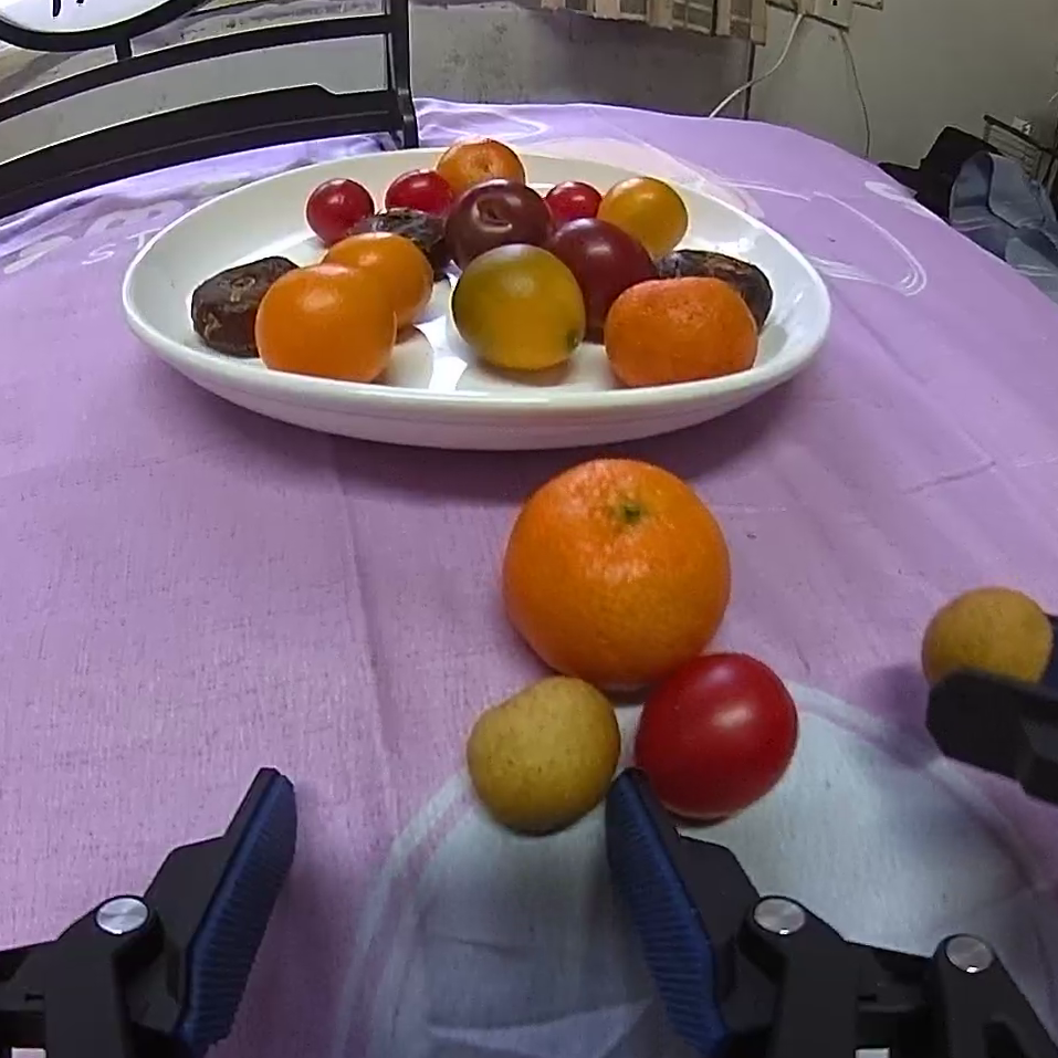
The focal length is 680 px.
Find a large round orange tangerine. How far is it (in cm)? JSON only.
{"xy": [615, 565], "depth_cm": 11.4}
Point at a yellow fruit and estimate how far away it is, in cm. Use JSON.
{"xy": [542, 755], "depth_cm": 10.9}
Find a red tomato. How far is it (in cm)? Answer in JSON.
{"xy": [720, 725], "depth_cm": 10.5}
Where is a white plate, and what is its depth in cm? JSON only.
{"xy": [437, 396], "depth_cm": 14.0}
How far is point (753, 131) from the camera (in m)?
0.443
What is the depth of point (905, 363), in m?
0.227
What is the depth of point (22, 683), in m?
0.138
